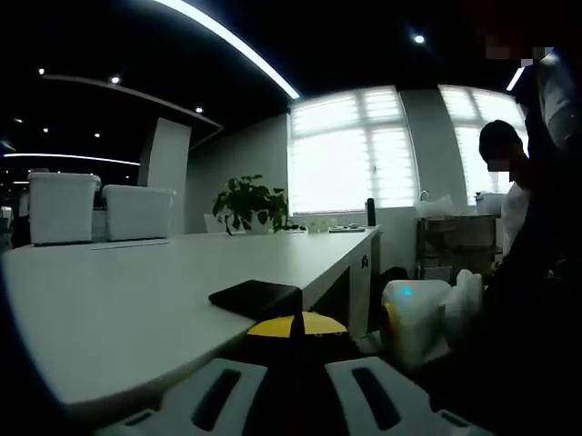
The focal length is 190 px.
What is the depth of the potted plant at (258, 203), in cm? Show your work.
Real size ≈ 39.8 cm
Edge pixels: (212, 207), (286, 201)
Apparent size = √((286 - 212)² + (207 - 201)²) = 74 px
Depth = focal length · real size / apparent size = 190 · 39.8 / 74 = 102.2 cm
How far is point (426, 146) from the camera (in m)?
1.833
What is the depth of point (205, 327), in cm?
8.5
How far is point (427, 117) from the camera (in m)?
1.794
